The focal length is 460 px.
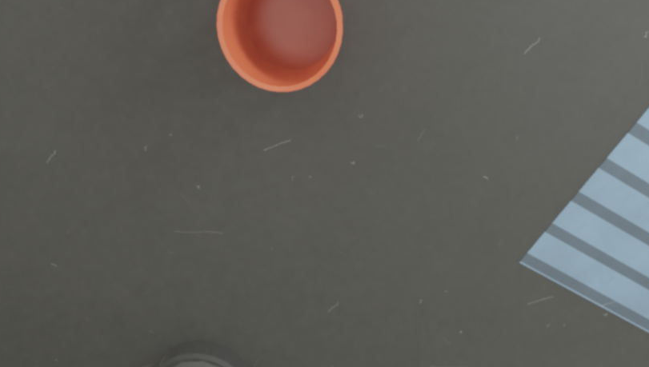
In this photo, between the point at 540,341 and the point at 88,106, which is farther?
the point at 540,341

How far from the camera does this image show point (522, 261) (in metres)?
0.391

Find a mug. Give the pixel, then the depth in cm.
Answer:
(280,35), 32.7 cm

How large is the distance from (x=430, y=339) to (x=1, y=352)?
414 millimetres

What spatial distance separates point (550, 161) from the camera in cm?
35.8

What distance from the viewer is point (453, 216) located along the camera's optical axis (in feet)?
1.243

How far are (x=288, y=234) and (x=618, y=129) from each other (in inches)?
10.66

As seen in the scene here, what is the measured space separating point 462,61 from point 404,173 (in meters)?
0.095

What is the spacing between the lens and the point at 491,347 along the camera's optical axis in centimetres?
42.7

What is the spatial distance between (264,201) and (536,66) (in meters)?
0.232

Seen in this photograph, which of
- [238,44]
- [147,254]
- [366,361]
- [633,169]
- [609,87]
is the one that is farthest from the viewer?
[366,361]

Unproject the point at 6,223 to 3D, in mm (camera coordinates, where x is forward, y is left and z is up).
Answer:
(396, 272, -34)

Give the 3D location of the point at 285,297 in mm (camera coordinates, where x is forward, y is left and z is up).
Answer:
(414, 35, -103)

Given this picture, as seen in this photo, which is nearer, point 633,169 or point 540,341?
point 633,169

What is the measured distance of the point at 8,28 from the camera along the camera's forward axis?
336mm

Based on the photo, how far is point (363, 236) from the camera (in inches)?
15.30

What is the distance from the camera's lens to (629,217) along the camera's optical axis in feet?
1.224

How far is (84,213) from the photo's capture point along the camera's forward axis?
15.35 inches
